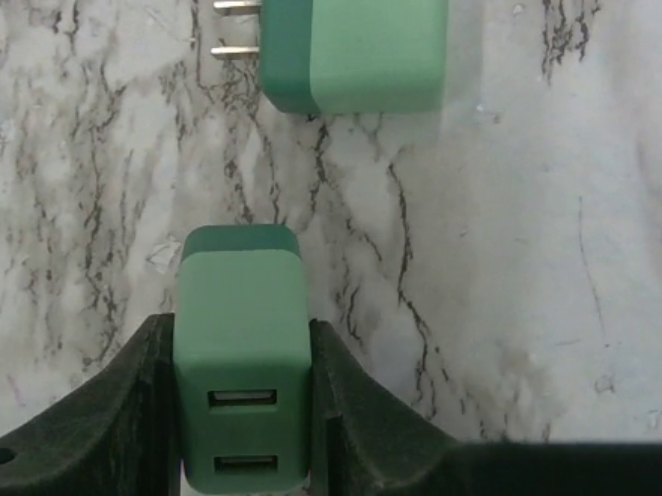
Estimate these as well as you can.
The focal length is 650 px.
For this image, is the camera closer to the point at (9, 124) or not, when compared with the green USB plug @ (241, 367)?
No.
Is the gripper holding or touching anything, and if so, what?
Yes, the black gripper fingers are closed around a green USB charger.
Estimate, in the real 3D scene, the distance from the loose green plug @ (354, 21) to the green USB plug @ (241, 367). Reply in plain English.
The distance from the loose green plug @ (354, 21) to the green USB plug @ (241, 367) is 3.5 inches.
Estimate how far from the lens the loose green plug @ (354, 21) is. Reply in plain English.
From where the picture was taken, the loose green plug @ (354, 21) is about 6.2 inches away.
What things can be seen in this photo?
Two green plug-in chargers, a black gripper, and a pale marble-patterned surface with dark veins.
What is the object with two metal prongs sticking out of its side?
It is a two-tone green plug-in charger lying on the surface.
